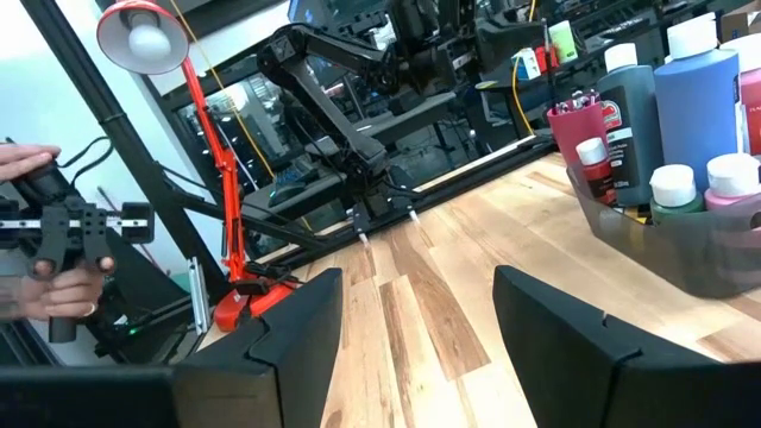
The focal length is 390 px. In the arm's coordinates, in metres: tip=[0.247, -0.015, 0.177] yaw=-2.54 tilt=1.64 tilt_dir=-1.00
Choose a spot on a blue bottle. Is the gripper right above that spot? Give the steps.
Blue bottle: pixel (696, 81)
Going straight down, the gripper lands: below the image
Offset right in the image ~ 0.218 m
Offset up in the image ~ 0.195 m
Image right, in the arm's axes = (cos(yaw), sin(yaw)) = (cos(-2.54), sin(-2.54)) = (-0.824, -0.566)
Image up, in the arm's axes = (-sin(yaw), cos(yaw)) = (0.566, -0.824)
Move = offset right * image right + offset up * image up = 0.218 * (-0.824, -0.566) + 0.195 * (0.566, -0.824) = (-0.069, -0.284) m
Goal = tip + move = (0.247, -0.015) + (-0.069, -0.284) = (0.178, -0.299) m
Distance to move = sqrt((-0.069)**2 + (-0.284)**2) = 0.292 m
Lined up (within 0.02 m)? 0.292 >= 0.02, so no
